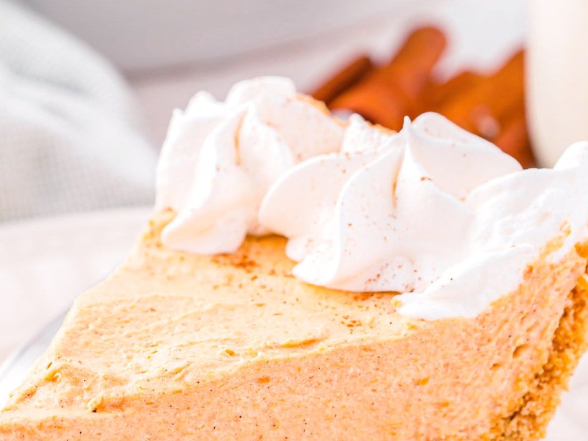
physical length of the whipped cream swirl @ (368, 199): 7.6 cm
the cinnamon stick @ (397, 81) physical width: 1.4 cm
the cinnamon stick @ (397, 81) depth: 46.5 cm
